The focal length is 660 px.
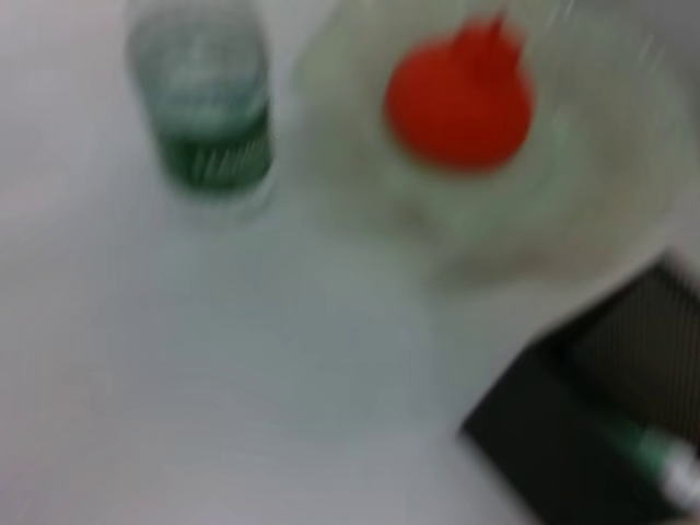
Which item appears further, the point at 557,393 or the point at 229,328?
the point at 229,328

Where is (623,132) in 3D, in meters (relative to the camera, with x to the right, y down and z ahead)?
(0.157, -0.077, 0.394)

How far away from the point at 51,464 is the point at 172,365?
2.51 inches

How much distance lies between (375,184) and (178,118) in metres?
0.14

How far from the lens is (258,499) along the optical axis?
0.29 m

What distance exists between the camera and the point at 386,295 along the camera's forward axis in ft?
1.13

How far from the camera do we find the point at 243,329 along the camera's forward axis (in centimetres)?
32.6

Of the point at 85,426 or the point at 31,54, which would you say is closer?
the point at 85,426

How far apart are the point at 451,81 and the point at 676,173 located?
0.15 metres

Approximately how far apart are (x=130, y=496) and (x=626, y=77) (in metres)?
0.35

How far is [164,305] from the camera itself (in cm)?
32.6

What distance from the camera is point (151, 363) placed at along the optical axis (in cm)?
31.3

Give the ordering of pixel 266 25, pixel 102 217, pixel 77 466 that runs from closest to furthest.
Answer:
pixel 77 466, pixel 102 217, pixel 266 25

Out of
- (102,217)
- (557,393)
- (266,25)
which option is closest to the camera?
(557,393)

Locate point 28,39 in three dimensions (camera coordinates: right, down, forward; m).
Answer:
(-0.204, -0.140, 0.416)

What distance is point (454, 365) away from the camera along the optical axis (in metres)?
0.33

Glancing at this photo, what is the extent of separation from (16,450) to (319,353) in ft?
0.45

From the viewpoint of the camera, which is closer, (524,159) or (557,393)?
(557,393)

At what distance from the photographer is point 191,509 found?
0.930 ft

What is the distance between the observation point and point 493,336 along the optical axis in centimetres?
33.9

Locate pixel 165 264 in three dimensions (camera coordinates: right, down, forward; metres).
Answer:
(-0.097, 0.000, 0.336)

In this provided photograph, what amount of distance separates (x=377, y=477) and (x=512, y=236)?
147 mm

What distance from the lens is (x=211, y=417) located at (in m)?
0.30
